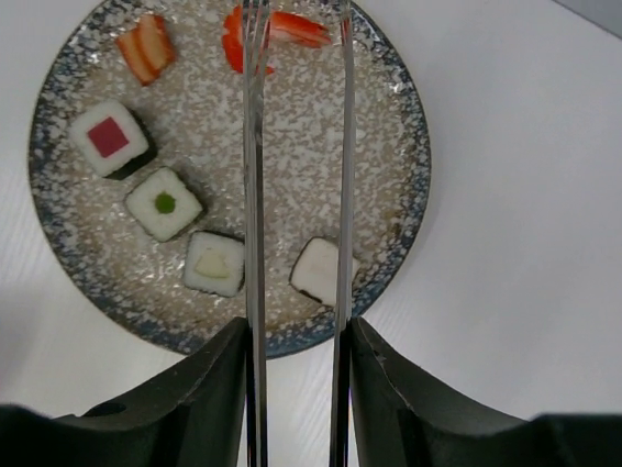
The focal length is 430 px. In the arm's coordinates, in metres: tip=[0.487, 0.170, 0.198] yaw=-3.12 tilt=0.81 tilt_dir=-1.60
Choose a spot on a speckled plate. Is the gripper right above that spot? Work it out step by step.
Speckled plate: pixel (129, 274)
Going straight down, the gripper lands at: (288, 283)
Error right in the picture ≈ -0.116 m
Error up in the picture ≈ 0.005 m
Picture right, in the arm's axes = (cos(yaw), sin(yaw)) = (cos(-3.12), sin(-3.12)) = (-1.000, -0.022)
Picture up, in the arm's axes = (-sin(yaw), cos(yaw)) = (0.022, -1.000)
Move = error right × picture right + error up × picture up = -0.116 × (-1.000, -0.022) + 0.005 × (0.022, -1.000) = (0.116, -0.002) m
Goal = tip + move = (0.487, 0.170) + (0.116, -0.002) = (0.603, 0.168) m
Distance to move = √(0.116² + (-0.002)²) = 0.116 m
Lined up (within 0.02 m)? 0.116 ≥ 0.02, so no
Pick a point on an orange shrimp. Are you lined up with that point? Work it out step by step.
Orange shrimp: pixel (290, 28)
Going straight down, the gripper lands at: (288, 283)
Error right in the picture ≈ 0.000 m
Error up in the picture ≈ 0.174 m
Picture right, in the arm's axes = (cos(yaw), sin(yaw)) = (cos(-3.12), sin(-3.12)) = (-1.000, -0.022)
Picture up, in the arm's axes = (-sin(yaw), cos(yaw)) = (0.022, -1.000)
Move = error right × picture right + error up × picture up = 0.000 × (-1.000, -0.022) + 0.174 × (0.022, -1.000) = (0.004, -0.174) m
Goal = tip + move = (0.487, 0.170) + (0.004, -0.174) = (0.491, -0.004) m
Distance to move = √(0.004² + (-0.174)²) = 0.174 m
Lined up (within 0.02 m)? 0.174 ≥ 0.02, so no
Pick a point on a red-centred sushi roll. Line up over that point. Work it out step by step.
Red-centred sushi roll: pixel (109, 136)
Going straight down, the gripper lands at: (288, 283)
Error right in the picture ≈ -0.118 m
Error up in the picture ≈ 0.097 m
Picture right, in the arm's axes = (cos(yaw), sin(yaw)) = (cos(-3.12), sin(-3.12)) = (-1.000, -0.022)
Picture up, in the arm's axes = (-sin(yaw), cos(yaw)) = (0.022, -1.000)
Move = error right × picture right + error up × picture up = -0.118 × (-1.000, -0.022) + 0.097 × (0.022, -1.000) = (0.120, -0.094) m
Goal = tip + move = (0.487, 0.170) + (0.120, -0.094) = (0.607, 0.076) m
Distance to move = √(0.120² + (-0.094)²) = 0.152 m
Already lined up (within 0.02 m)? 0.152 ≥ 0.02, so no
